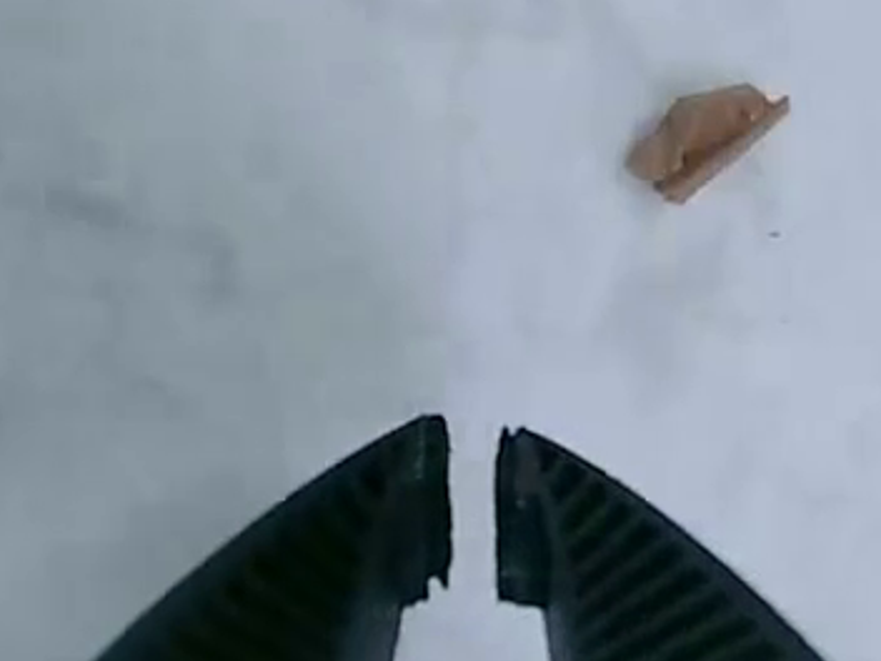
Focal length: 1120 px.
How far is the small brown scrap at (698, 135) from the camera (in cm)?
16.9
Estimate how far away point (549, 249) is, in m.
0.171
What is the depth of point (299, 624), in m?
0.104
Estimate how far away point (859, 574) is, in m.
0.175
